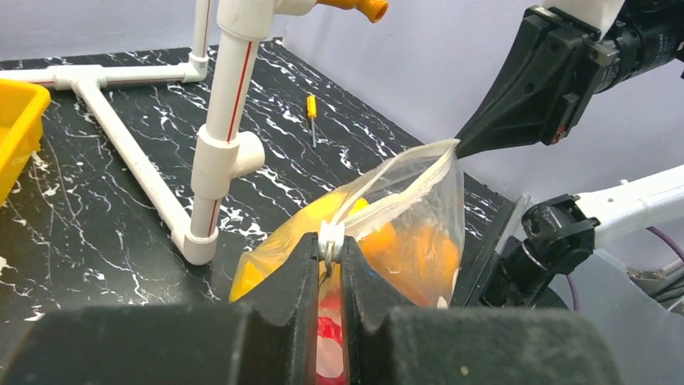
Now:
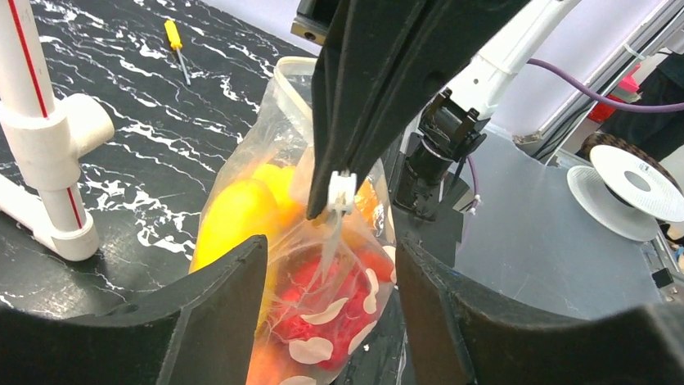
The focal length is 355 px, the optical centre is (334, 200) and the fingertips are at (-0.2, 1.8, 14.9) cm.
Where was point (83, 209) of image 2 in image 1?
[215, 222]
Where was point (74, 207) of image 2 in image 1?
[212, 218]
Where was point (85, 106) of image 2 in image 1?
[252, 142]
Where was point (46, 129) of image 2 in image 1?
[225, 150]
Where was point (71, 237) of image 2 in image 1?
[198, 242]
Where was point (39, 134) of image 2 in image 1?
[219, 153]
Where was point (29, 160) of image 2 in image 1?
[203, 171]
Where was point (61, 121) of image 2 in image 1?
[236, 147]
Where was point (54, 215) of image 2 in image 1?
[195, 219]
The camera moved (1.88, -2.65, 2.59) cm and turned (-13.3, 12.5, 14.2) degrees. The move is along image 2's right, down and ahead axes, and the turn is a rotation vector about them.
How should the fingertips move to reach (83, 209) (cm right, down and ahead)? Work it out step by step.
Match in image 1: (215, 222)
Lens distortion: small, but the parallax is too slight for a reliable depth
Estimated depth ~ 29.6 cm
Right of the camera ~ -21.3 cm
Down from the camera ~ 0.8 cm
From the fingertips = (right, down, depth) - fingertips = (-21.3, 0.8, 29.6) - (-0.2, 1.8, 14.9) = (-21.1, -1.0, 14.7) cm
Would the fingertips close on that exact spot? no
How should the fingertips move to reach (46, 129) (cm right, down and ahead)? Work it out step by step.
Match in image 1: (225, 150)
Lens distortion: too large to triangulate
Estimated depth ~ 21.6 cm
Right of the camera ~ -17.9 cm
Down from the camera ~ -4.3 cm
From the fingertips = (right, down, depth) - fingertips = (-17.9, -4.3, 21.6) - (-0.2, 1.8, 14.9) = (-17.7, -6.1, 6.7) cm
Would the fingertips close on that exact spot? no
